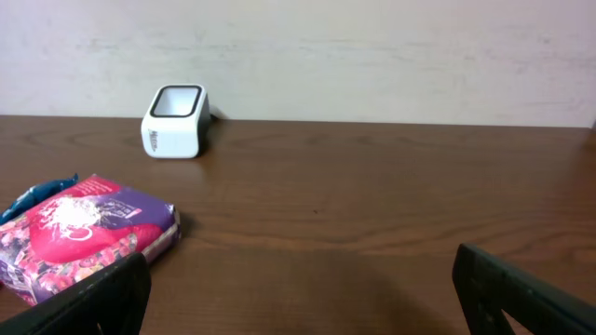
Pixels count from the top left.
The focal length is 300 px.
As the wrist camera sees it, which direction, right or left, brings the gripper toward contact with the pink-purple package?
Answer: Left
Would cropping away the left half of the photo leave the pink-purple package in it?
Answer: No
